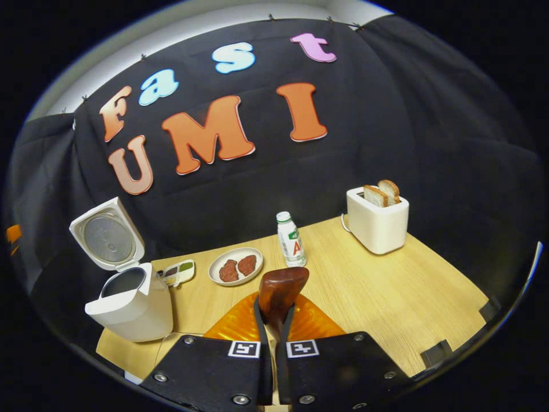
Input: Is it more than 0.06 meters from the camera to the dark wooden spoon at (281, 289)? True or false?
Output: True
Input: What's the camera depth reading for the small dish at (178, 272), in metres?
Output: Approximately 0.636 meters.
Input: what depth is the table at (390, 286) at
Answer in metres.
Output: 0.326 meters from the camera.
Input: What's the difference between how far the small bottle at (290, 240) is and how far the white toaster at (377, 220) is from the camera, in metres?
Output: Just about 0.075 meters.
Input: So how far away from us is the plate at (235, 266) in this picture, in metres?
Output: That's 0.607 meters.
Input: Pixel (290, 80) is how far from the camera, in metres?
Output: Looks like 0.613 meters.
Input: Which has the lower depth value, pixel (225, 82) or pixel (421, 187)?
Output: Pixel (225, 82).
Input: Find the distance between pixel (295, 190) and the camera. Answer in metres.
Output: It's about 0.794 meters away.
